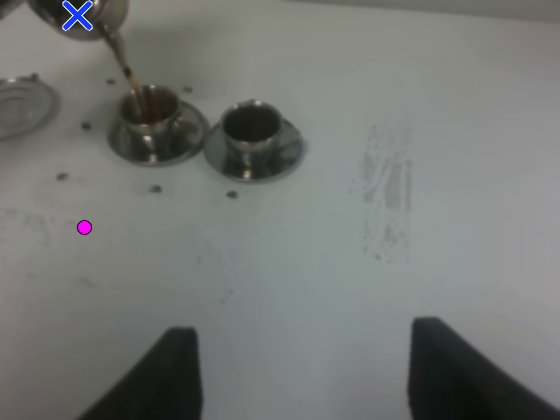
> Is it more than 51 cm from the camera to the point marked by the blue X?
No
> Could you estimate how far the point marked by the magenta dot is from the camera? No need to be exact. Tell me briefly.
From the lens, the point marked by the magenta dot is about 45 cm away.
